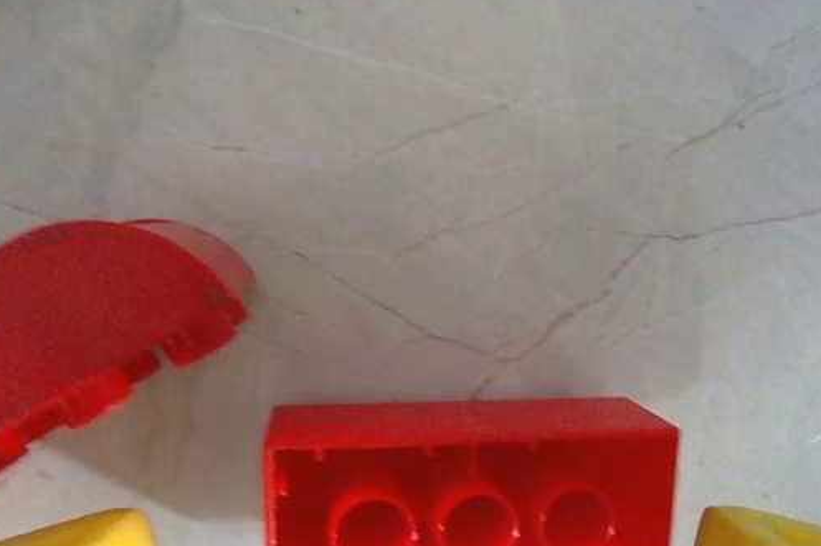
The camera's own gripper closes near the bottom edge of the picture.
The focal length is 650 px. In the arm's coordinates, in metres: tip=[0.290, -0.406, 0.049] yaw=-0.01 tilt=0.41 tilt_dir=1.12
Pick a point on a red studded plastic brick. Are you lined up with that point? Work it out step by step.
Red studded plastic brick: at (422, 518)
Spot straight below the gripper: (415, 525)
Error right in the image ≈ 0.002 m
Error up in the image ≈ 0.000 m
Image right, in the arm's axes = (cos(yaw), sin(yaw)) = (cos(-0.01), sin(-0.01)) = (1.000, -0.010)
Image up, in the arm's axes = (-sin(yaw), cos(yaw)) = (0.010, 1.000)
Move = error right × image right + error up × image up = 0.002 × (1.000, -0.010) + 0.000 × (0.010, 1.000) = (0.002, 0.000) m
Target = tip + move = (0.290, -0.406) + (0.002, 0.000) = (0.292, -0.406) m
Distance to move = √(0.002² + 0.000²) = 0.002 m
Lined up (within 0.02 m)? 0.002 < 0.02, so yes
